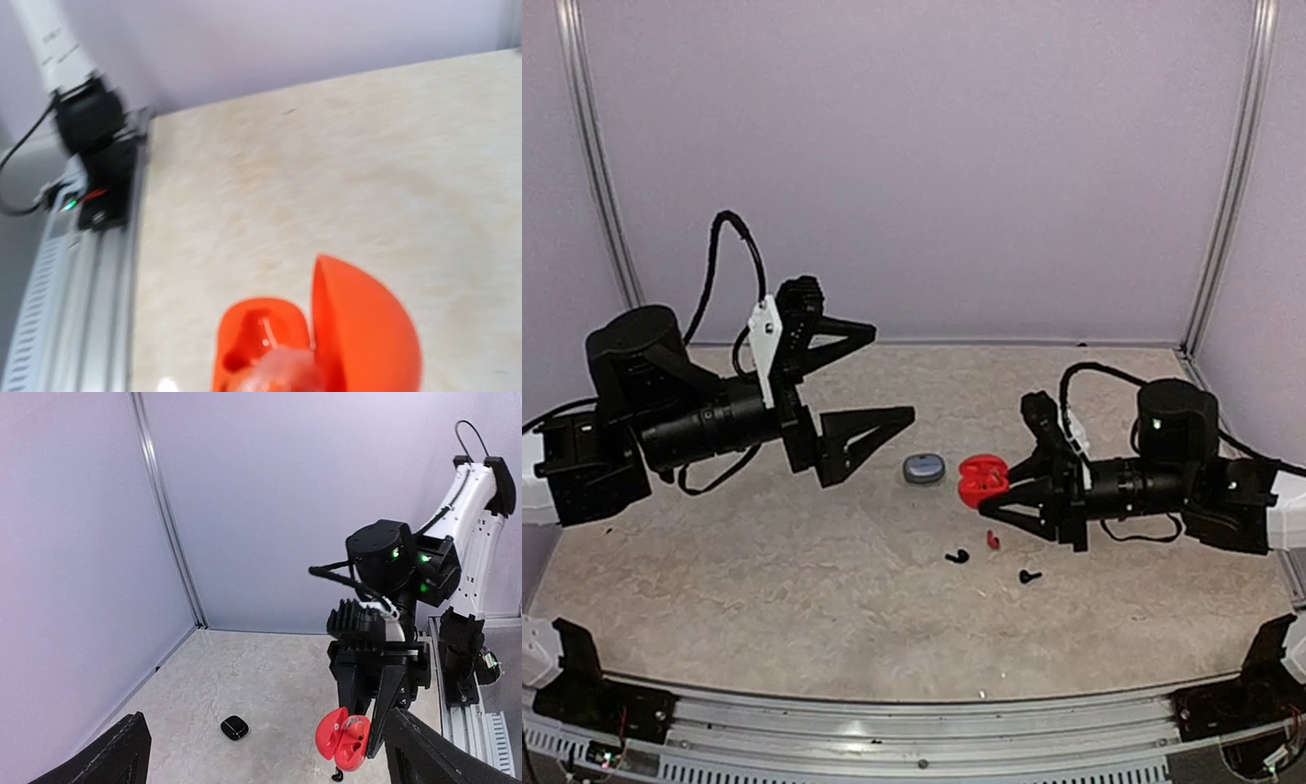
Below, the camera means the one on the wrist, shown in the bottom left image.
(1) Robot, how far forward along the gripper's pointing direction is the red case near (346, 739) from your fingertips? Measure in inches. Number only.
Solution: 2.6
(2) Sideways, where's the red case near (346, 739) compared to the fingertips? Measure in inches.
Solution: right 2.6
